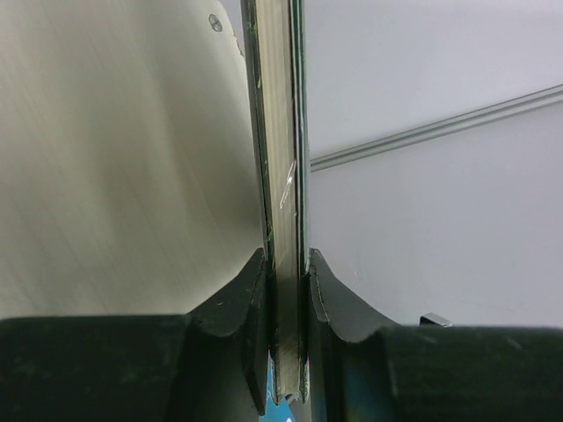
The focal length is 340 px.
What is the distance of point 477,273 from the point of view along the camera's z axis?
2.565 feet

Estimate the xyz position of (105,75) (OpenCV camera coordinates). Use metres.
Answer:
(-0.077, -0.058, 0.145)

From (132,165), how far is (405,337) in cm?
14.5

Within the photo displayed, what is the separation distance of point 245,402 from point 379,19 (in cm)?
46.1

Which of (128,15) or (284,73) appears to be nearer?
(284,73)

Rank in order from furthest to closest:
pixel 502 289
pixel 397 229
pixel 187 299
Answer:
pixel 397 229
pixel 502 289
pixel 187 299

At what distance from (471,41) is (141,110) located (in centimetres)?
52.0

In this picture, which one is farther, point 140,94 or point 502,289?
point 502,289

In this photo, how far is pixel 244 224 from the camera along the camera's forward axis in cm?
20.0

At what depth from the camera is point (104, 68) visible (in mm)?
145

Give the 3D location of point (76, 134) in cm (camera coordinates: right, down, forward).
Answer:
(-8.2, -3.0, 13.3)

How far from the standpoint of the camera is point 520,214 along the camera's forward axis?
0.741m

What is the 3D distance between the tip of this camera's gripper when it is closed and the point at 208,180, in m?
0.065

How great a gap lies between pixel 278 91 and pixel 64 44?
0.105m

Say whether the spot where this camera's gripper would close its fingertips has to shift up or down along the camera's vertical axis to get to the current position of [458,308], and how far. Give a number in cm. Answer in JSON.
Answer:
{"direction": "down", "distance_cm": 20.8}

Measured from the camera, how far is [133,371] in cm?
3.1

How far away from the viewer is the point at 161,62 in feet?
0.557

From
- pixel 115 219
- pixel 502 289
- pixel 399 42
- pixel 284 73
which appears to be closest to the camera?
pixel 284 73

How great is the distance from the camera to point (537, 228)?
2.372 feet

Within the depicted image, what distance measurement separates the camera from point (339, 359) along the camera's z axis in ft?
0.162

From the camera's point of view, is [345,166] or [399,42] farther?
[345,166]

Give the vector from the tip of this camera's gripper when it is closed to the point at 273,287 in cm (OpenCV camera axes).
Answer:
(-0.5, 0.4, -4.2)

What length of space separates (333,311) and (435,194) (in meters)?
0.840

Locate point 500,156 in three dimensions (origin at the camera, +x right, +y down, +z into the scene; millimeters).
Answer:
(483, -123, 765)

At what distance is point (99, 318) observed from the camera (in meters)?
0.035

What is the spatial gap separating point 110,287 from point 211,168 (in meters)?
0.078

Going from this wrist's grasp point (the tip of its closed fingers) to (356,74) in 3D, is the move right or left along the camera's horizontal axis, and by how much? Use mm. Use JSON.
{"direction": "right", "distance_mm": 112}
